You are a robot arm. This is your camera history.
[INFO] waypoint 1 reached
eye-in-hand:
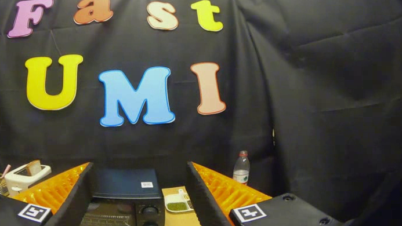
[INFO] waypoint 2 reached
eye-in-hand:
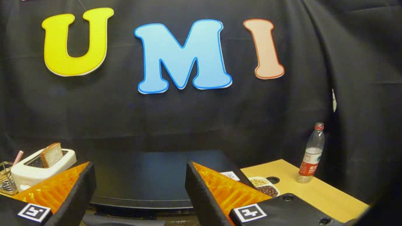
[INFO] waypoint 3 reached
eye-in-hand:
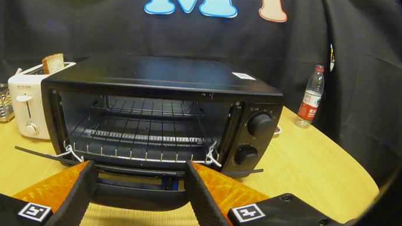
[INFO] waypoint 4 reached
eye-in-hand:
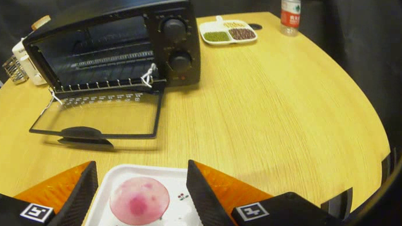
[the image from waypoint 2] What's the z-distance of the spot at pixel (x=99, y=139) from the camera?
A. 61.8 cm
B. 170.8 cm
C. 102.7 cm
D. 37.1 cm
A.
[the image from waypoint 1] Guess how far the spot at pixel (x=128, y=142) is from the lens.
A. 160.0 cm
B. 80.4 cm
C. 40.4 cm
B.
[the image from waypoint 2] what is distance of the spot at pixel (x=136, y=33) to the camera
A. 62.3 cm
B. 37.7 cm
A.
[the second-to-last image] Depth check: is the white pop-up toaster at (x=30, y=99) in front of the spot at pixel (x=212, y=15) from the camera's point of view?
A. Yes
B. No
A.
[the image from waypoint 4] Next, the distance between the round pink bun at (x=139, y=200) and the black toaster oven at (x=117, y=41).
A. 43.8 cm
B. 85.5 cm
A.
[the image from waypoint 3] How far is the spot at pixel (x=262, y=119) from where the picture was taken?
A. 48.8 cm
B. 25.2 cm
B.
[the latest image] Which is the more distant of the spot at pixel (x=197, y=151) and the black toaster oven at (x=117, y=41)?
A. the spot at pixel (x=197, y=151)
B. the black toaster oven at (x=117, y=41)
B.
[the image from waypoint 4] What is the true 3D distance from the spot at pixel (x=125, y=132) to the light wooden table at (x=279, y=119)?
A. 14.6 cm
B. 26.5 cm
B.
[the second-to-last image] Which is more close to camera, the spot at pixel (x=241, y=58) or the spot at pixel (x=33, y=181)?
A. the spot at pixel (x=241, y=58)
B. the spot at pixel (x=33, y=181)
B.
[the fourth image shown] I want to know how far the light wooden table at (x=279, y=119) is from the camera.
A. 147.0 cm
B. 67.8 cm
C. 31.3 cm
C.
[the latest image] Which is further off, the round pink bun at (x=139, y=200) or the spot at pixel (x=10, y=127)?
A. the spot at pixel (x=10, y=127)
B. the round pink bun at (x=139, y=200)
A.
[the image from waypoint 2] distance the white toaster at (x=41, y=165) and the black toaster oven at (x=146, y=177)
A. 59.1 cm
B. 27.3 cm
B.
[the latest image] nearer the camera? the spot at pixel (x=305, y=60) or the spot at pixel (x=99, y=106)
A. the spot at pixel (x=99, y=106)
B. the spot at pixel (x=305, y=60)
A.
